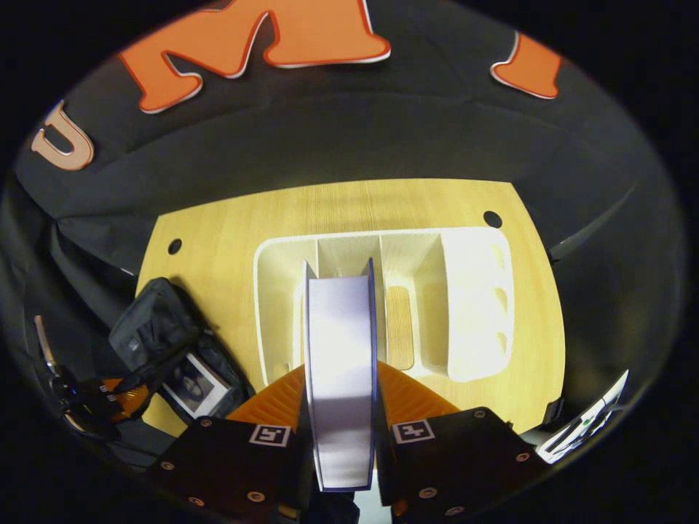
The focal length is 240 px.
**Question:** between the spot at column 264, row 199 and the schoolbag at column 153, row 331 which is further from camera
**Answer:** The spot at column 264, row 199

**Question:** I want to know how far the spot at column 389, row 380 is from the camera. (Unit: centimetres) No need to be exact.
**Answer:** 12 centimetres

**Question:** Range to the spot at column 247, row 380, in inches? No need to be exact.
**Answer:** 15 inches

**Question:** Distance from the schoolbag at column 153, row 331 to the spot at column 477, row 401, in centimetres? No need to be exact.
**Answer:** 69 centimetres

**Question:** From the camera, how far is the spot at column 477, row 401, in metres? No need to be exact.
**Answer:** 0.33 metres

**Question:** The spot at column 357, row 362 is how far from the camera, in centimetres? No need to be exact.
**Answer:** 12 centimetres

